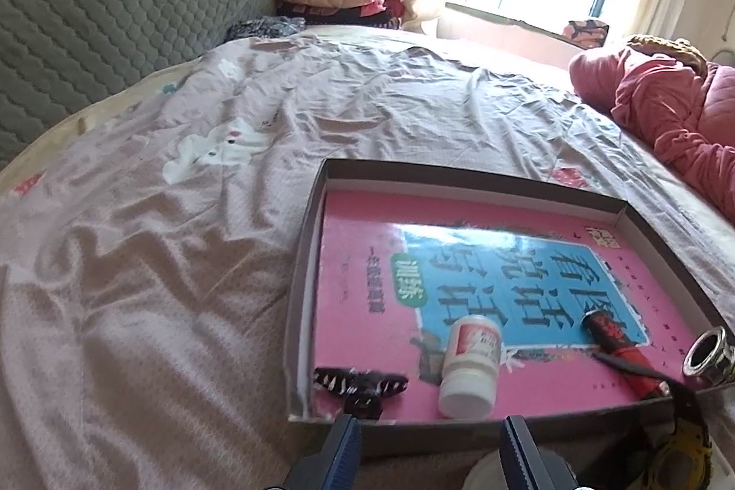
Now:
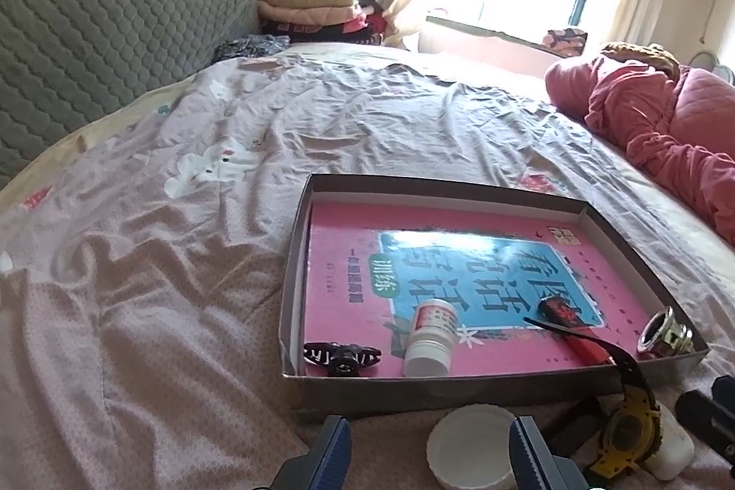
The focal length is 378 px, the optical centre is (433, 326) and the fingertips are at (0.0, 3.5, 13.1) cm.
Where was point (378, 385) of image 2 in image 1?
[408, 432]
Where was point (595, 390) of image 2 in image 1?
[642, 420]
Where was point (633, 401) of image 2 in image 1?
[684, 435]
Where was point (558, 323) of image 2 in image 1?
[604, 341]
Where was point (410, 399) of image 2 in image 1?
[445, 442]
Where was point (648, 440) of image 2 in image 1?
[698, 480]
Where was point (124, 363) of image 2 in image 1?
[106, 381]
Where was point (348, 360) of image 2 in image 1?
[369, 394]
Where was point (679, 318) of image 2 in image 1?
[730, 339]
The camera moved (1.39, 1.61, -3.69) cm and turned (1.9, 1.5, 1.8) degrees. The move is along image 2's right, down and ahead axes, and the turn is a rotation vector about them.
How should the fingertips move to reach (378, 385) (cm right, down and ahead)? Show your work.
Same point in image 1: (408, 432)
Lens distortion: small
Without the rotation = (408, 432) rotated by (-1.9, -1.5, -1.8) degrees = (401, 447)
Shift in y = 447 - 385 = 62 px
Pixels from centre = 447 - 326 = 121 px
Depth = (focal length * move down - pixels from centre * move ahead) / shift = (378 * 1.61 - 121 * (-3.69)) / 62 = (608.58 - (-446.49)) / 62 = 1055.07 / 62 = 17.0 cm
Right of the camera = (x - centre x) * depth / focal length = (378 - 433) * 17.0 / 378 = -2.5 cm
Down from the camera = (y - centre y) * depth / focal length = (385 - 326) * 17.0 / 378 = 2.7 cm
Offset = (right, down, depth) - fingertips = (-2.5, 2.7, 17.0) - (0.0, 3.5, 13.1) = (-2.5, -0.8, 3.9) cm
Would the fingertips close on that exact spot? no
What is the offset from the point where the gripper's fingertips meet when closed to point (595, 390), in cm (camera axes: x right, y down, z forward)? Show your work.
Same point in image 1: (642, 420)
Lens distortion: too large to triangulate
Estimated depth ≈ 22.4 cm
Right of the camera ≈ 10.4 cm
Down from the camera ≈ 4.1 cm
Offset = (right, down, depth) - fingertips = (10.4, 4.1, 22.4) - (0.0, 3.5, 13.1) = (10.4, 0.6, 9.3) cm
Would the fingertips close on that exact spot? no
